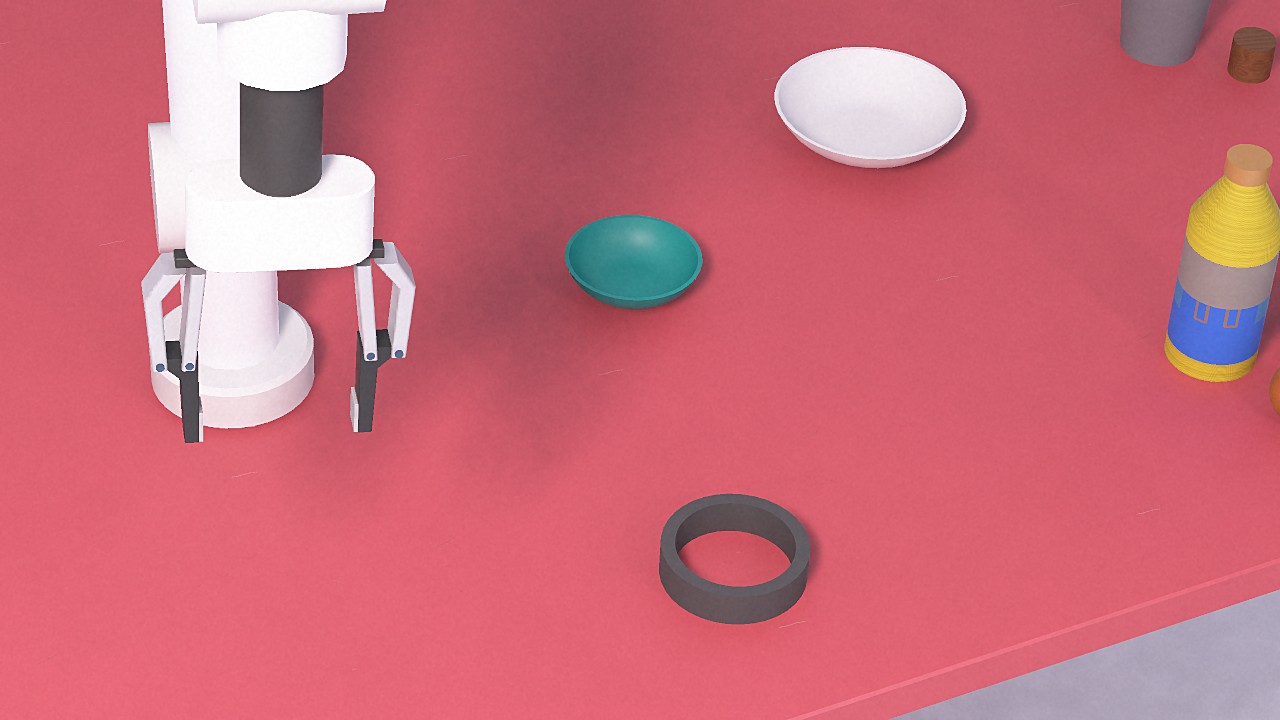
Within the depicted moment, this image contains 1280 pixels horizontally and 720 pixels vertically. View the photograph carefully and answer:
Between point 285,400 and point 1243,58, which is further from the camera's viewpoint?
point 1243,58

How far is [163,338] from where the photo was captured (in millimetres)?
1688

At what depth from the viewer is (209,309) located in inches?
83.38

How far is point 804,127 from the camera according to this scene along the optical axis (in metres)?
2.428

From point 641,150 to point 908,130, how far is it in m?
0.200

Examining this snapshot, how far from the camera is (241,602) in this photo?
6.674ft

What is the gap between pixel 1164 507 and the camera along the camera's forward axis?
7.016ft

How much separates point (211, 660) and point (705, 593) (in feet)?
0.999

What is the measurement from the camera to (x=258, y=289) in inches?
83.35

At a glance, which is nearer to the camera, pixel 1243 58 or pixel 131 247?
pixel 131 247

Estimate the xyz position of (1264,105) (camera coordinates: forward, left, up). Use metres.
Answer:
(2.490, -0.473, 0.193)

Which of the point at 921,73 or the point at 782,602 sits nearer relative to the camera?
the point at 782,602

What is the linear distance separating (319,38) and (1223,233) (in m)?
0.798

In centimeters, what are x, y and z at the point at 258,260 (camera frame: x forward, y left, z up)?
(165.7, 19.2, 5.0)

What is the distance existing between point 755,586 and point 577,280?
12.38 inches

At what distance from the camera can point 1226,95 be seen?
2.498 m

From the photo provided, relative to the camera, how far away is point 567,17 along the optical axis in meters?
2.539
